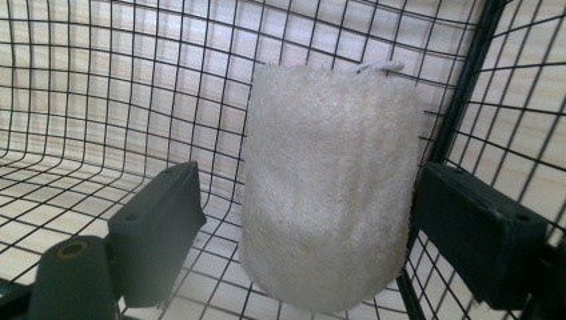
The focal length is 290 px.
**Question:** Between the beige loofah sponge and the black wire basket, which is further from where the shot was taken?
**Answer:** The black wire basket.

